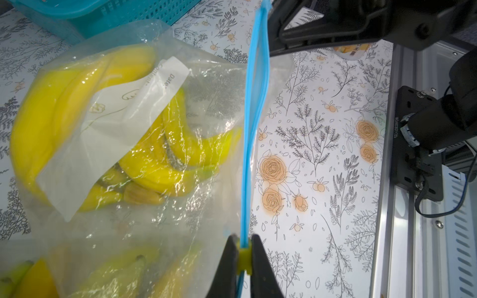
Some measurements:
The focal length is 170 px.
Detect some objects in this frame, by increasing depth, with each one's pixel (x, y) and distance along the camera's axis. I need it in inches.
- yellow banana: [146, 163]; 6.4 in
- yellow banana: [191, 150]; 7.2 in

